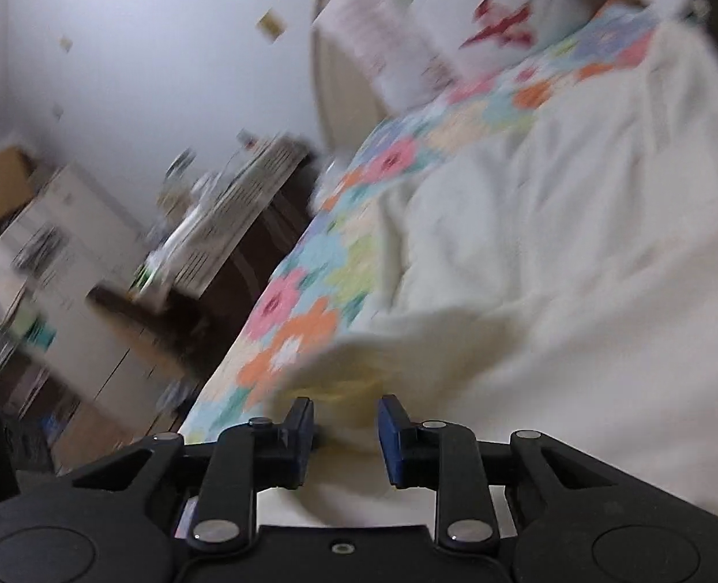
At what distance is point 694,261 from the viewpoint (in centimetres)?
20.3

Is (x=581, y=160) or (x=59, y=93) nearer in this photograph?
(x=581, y=160)

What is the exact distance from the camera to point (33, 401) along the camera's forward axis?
2.20 meters

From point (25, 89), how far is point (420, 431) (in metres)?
3.21

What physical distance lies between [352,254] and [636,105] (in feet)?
1.48

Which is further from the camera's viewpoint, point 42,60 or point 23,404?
point 23,404

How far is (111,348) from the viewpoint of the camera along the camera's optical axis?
2477 mm

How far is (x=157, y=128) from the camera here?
1.78 m

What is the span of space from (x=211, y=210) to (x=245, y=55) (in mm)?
564

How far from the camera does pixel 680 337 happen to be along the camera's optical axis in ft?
0.61

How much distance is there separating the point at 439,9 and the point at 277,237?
2.982 feet

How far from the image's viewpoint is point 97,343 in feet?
7.96

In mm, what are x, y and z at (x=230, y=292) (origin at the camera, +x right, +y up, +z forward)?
(-409, -2, 1334)

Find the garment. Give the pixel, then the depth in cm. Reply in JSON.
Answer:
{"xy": [548, 268], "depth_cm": 30.9}

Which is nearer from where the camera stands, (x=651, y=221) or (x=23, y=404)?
(x=651, y=221)

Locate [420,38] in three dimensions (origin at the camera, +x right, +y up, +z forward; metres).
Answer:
(0.142, 0.572, 0.849)

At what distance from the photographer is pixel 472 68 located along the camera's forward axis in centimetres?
79.0

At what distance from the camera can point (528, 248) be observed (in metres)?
0.34
